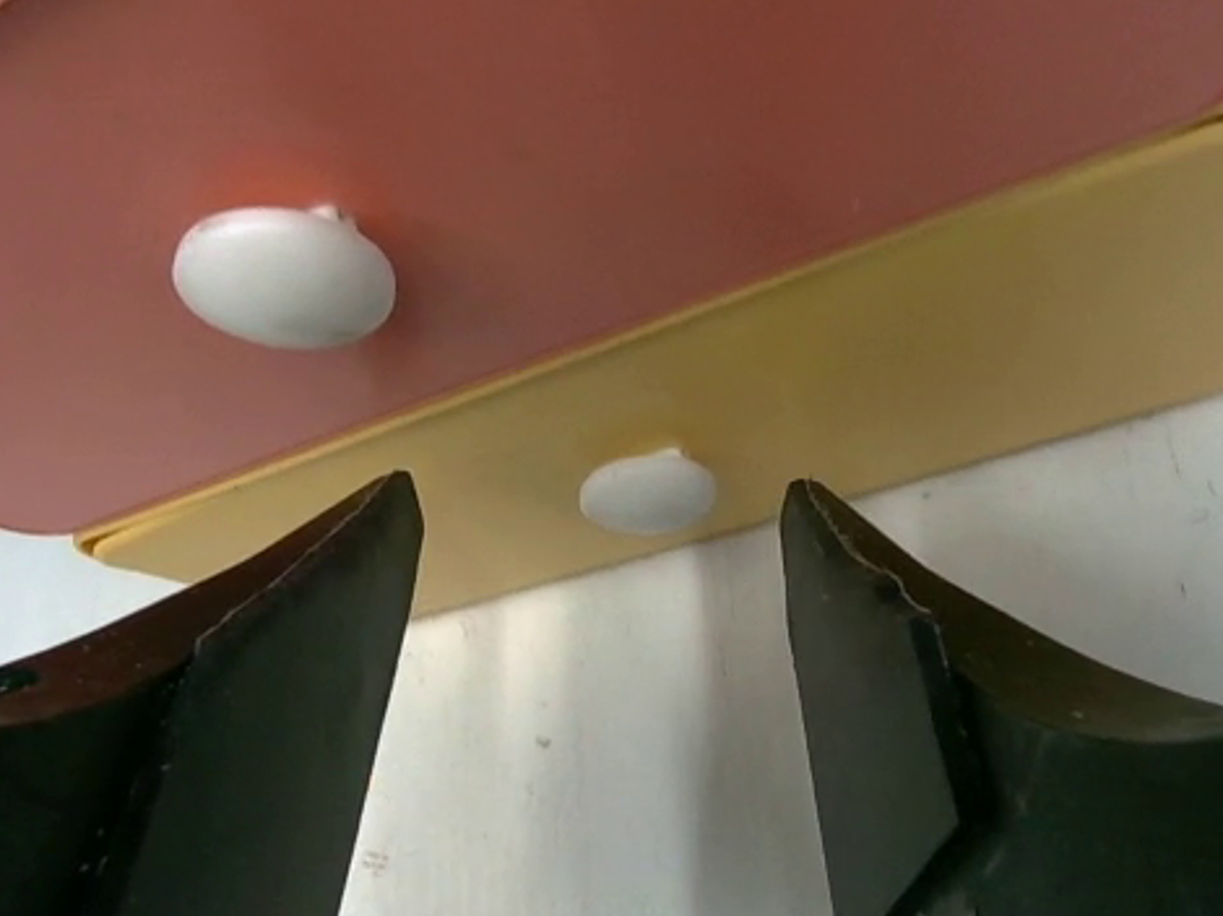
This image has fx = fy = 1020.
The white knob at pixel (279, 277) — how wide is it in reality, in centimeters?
2.1 centimeters
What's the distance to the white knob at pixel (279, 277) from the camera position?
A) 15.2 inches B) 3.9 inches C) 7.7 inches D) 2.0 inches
B) 3.9 inches
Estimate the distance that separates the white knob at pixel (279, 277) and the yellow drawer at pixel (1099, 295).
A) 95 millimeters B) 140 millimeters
A) 95 millimeters
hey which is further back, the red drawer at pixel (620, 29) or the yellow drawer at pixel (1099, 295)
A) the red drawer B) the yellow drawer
B) the yellow drawer
